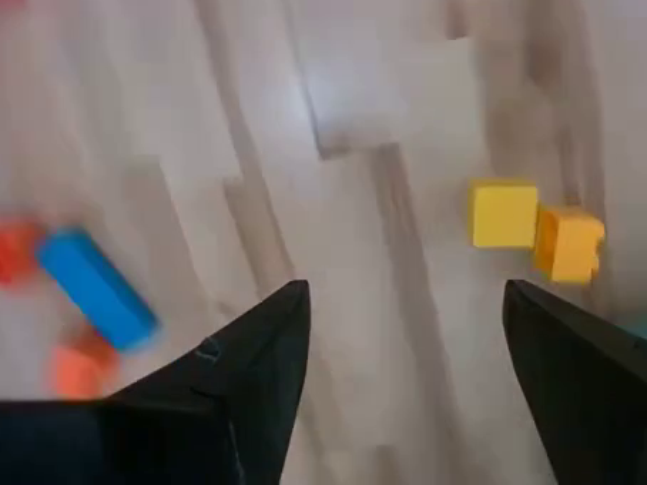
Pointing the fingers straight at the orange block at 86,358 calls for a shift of seventeen centimetres to the left and eleven centimetres down.
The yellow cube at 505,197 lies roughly thirteen centimetres from the fingertips.
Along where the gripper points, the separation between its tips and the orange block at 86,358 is twelve centimetres.
